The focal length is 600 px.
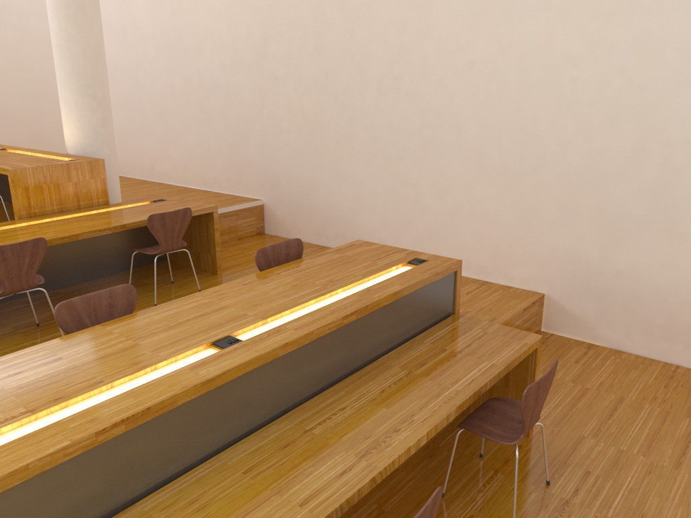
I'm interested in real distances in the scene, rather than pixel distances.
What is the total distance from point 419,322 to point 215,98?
14.4ft

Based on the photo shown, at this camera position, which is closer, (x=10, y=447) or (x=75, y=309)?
(x=10, y=447)

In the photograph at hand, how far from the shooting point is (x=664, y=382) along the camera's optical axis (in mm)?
3948

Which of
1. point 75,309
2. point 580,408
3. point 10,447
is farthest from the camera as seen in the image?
point 580,408

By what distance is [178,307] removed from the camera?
9.05 ft

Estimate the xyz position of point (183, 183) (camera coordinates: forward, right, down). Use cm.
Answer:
(733, -199, -92)

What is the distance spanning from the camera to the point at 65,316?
8.47 feet

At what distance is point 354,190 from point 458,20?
5.79ft

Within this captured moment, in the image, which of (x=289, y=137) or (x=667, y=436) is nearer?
(x=667, y=436)

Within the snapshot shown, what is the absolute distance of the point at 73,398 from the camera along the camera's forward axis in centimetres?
197

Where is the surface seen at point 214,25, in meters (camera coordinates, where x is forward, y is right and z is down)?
(6.36, -1.39, -2.48)

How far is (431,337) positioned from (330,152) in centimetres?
300

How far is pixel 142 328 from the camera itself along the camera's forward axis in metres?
2.52

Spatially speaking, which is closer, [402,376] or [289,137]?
[402,376]

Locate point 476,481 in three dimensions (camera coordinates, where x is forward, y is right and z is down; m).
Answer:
(2.98, 0.65, 1.11)

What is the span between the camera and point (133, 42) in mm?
7311

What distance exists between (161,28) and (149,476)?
6.17 metres

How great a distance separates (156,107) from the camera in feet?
24.0

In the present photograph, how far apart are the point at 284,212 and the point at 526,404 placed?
13.8ft

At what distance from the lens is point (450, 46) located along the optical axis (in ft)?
15.5

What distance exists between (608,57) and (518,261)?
1612mm

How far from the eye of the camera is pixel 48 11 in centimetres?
509

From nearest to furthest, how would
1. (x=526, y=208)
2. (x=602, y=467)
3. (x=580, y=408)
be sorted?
(x=602, y=467)
(x=580, y=408)
(x=526, y=208)
